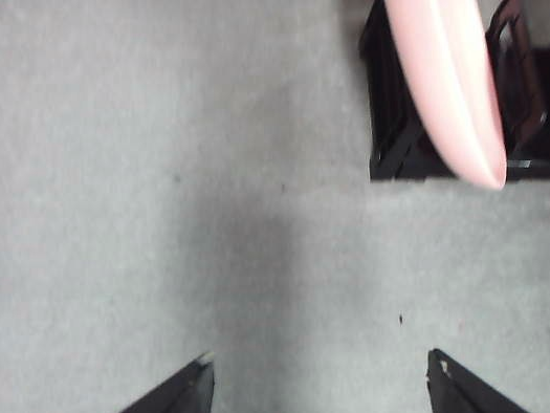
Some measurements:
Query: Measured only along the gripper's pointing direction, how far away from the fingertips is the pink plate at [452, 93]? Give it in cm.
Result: 14.1 centimetres
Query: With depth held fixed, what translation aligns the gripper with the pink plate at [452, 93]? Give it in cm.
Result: Right: 6.3 centimetres; up: 6.2 centimetres
